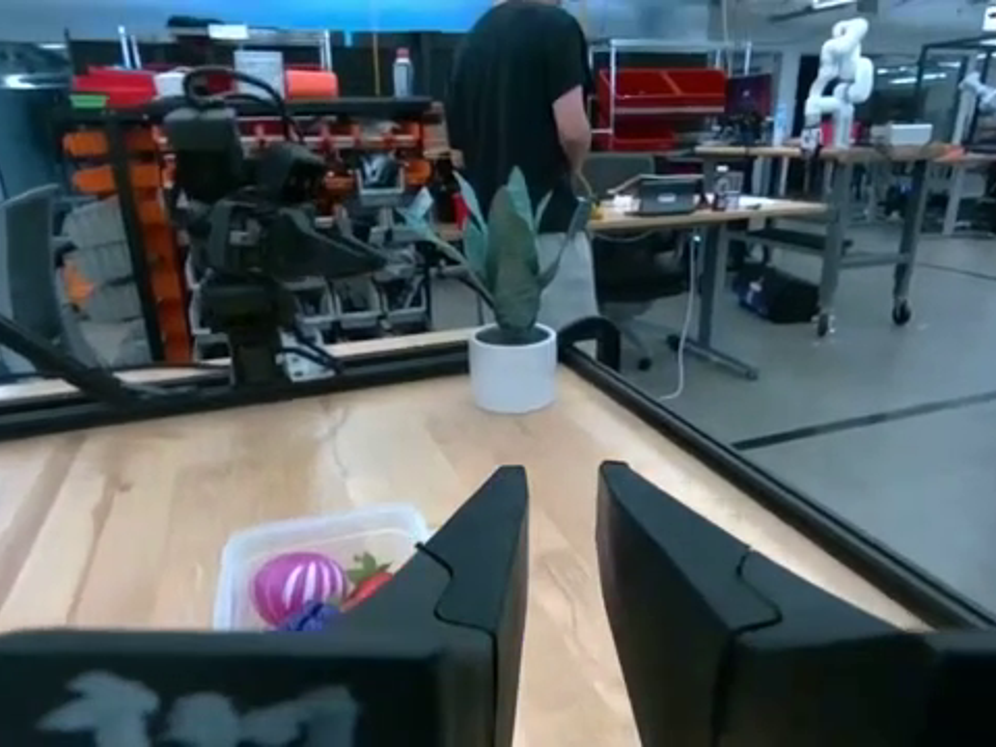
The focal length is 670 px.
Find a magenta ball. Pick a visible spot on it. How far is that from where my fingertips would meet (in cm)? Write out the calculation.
Where the fingertips would meet: at (558, 493), depth: about 10.9 cm
Magenta ball: at (299, 579), depth: about 38.0 cm
Ahead = object depth - fingertip depth = 38.0 - 10.9 = 27.1 cm
Right of the fingertips: about -12.1 cm
Down from the fingertips: about 9.6 cm
Distance = sqrt(ahead^2 + right^2 + down^2) = sqrt(27.1^2 + (-12.1)^2 + 9.6^2) = 31.2 cm
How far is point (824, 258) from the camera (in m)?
3.597
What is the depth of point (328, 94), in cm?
232.0
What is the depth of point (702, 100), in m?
5.274
